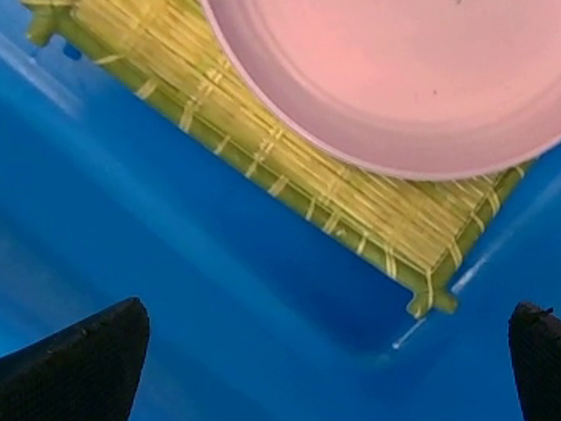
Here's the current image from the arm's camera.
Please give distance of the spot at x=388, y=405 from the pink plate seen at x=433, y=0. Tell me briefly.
18.9 cm or so.
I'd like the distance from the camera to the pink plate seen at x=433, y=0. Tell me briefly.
26.0 cm.
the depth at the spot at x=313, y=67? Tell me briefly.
Looks like 26.1 cm.
